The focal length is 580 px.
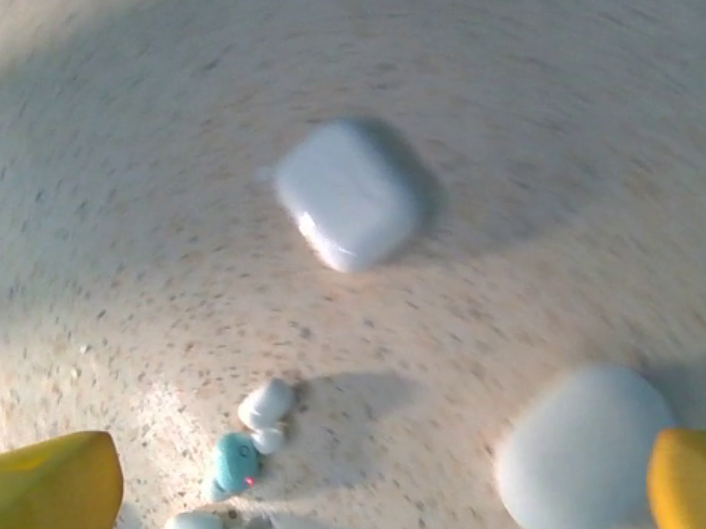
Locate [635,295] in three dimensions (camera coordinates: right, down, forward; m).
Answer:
(0.101, 0.011, 0.203)

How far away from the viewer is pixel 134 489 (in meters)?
0.240

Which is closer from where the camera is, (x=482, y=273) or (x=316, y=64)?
(x=482, y=273)

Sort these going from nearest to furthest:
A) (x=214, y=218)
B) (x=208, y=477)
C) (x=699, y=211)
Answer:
(x=699, y=211) → (x=208, y=477) → (x=214, y=218)

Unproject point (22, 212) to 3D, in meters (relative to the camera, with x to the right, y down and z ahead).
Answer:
(-0.161, -0.025, 0.286)

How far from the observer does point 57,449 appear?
85 mm

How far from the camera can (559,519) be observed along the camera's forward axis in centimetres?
17.2

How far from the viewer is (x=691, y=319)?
0.644 ft

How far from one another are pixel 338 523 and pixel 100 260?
0.156m

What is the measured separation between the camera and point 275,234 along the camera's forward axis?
24.6 cm

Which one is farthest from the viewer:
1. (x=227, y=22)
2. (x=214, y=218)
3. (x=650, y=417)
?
(x=227, y=22)

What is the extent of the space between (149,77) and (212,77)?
3.5 centimetres

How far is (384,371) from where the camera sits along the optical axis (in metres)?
0.222

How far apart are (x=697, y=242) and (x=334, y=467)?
0.155 metres

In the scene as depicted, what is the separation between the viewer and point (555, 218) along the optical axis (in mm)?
216

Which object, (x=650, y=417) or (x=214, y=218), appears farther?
(x=214, y=218)

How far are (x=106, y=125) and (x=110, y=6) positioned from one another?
6.8 cm

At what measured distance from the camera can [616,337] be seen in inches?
7.94

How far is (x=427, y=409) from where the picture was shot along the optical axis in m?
0.214

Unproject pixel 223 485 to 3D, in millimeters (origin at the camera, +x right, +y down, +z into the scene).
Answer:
(-48, 81, 217)

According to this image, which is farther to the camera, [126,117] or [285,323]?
[126,117]

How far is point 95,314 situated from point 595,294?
21.0 cm

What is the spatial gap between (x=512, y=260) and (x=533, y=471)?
0.077m
